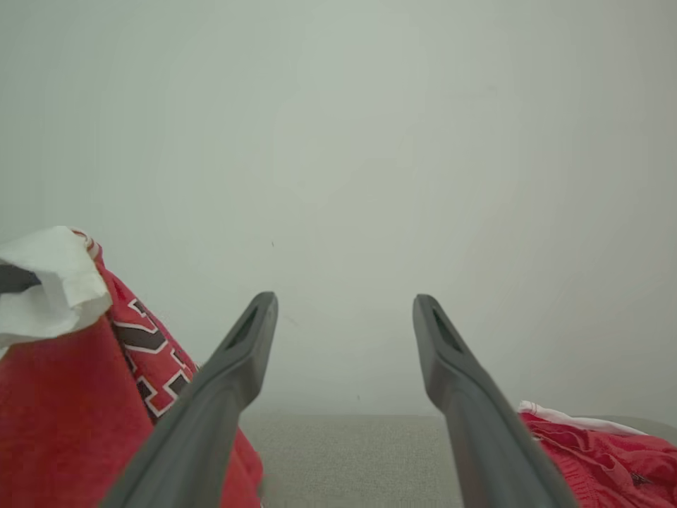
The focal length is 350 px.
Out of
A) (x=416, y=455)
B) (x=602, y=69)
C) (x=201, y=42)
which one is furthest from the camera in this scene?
(x=201, y=42)

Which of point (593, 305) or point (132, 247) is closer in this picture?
point (593, 305)

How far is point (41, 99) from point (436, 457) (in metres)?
1.035

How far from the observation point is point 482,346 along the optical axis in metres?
0.661

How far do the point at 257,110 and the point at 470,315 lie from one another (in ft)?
1.894

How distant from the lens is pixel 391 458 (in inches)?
14.85

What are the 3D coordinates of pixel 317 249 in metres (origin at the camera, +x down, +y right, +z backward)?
(-0.008, -0.042, -0.698)

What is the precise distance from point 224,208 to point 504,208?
0.548 metres

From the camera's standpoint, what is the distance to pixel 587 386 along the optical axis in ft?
2.096

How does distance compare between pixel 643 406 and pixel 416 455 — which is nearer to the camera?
pixel 416 455

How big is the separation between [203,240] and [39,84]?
518mm

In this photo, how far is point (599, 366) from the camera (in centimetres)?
62.9

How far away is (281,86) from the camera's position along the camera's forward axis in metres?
0.674

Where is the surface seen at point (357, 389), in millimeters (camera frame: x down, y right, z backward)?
(282, 38, -719)

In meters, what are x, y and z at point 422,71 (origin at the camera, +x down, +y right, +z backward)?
(-0.332, 0.153, -0.626)

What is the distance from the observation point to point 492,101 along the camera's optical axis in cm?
61.0

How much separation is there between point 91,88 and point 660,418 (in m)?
1.336

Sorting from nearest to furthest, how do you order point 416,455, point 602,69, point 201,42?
point 416,455 → point 602,69 → point 201,42

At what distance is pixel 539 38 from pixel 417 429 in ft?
2.197

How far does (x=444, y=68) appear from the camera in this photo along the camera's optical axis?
619 millimetres

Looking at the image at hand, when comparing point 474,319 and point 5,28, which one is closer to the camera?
point 474,319

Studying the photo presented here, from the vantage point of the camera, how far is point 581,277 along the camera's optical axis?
613 mm

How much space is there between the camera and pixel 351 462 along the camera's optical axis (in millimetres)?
377
